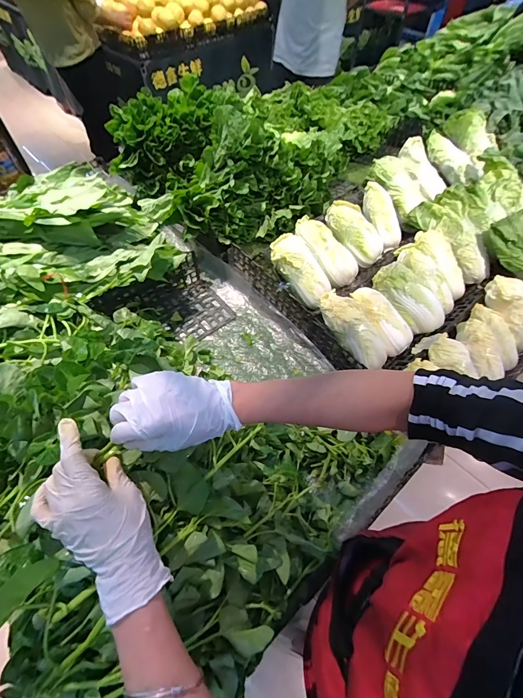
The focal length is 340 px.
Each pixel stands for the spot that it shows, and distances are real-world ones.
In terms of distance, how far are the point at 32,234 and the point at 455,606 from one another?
103.7 centimetres

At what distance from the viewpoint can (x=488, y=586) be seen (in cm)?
24.5

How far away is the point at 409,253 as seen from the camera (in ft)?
2.75

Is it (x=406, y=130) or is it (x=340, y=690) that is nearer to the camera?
(x=340, y=690)

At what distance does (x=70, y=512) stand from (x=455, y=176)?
1.37 m

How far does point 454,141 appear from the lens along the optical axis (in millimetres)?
1173

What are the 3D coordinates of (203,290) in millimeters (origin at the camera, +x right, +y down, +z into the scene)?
(-172, -173, 998)

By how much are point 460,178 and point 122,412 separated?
1307mm

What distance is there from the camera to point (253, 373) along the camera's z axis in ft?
2.74

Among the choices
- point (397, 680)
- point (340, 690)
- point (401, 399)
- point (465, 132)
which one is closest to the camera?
point (397, 680)

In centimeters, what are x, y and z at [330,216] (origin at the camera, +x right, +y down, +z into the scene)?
(18.7, -36.0, 92.0)

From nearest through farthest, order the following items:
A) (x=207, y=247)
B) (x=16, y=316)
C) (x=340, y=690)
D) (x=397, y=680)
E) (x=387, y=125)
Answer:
(x=397, y=680) → (x=340, y=690) → (x=16, y=316) → (x=207, y=247) → (x=387, y=125)

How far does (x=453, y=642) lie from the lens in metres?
0.24

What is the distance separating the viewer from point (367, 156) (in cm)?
134.6

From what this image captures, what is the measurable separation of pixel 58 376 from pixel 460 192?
3.324ft

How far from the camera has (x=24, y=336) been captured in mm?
587

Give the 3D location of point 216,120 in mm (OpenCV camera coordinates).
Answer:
(-131, -659, 975)

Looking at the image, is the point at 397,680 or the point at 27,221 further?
the point at 27,221

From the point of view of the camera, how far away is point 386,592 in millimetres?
380

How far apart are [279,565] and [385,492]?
0.26 meters

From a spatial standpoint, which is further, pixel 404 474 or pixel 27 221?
pixel 27 221

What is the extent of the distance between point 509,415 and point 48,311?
725 millimetres

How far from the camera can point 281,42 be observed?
2100mm
